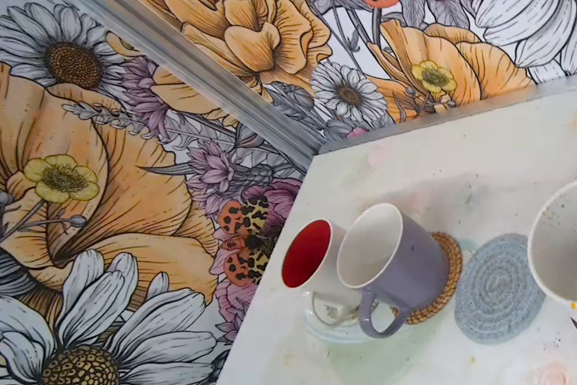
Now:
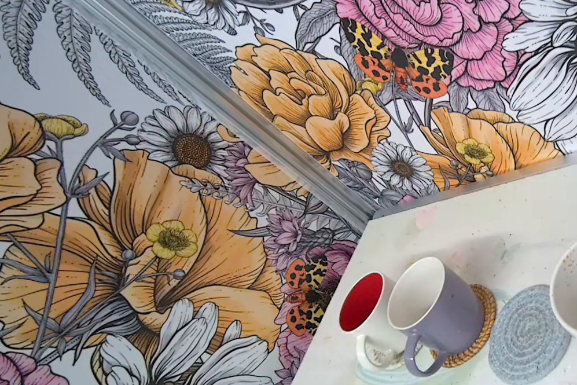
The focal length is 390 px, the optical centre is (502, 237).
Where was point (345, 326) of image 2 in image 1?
[289, 282]
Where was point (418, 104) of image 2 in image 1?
[364, 15]
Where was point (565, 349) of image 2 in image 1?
[539, 307]
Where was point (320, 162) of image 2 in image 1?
[248, 85]
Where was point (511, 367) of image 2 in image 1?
[479, 325]
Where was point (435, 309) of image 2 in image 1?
[393, 264]
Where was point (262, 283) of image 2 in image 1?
[189, 229]
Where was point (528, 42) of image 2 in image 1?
out of view
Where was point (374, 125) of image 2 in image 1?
[310, 40]
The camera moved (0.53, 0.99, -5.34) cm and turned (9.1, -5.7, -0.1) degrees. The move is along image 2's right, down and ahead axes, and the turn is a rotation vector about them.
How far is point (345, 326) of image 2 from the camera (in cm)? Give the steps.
Match in image 1: (289, 282)
Lens distortion: small, but non-square pixels can throw off triangulation
Depth by eye ≈ 50.6 cm
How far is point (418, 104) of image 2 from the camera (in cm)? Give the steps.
Match in image 1: (364, 15)
Lens distortion: small, but non-square pixels can throw off triangulation
Depth by eye ≈ 60.1 cm
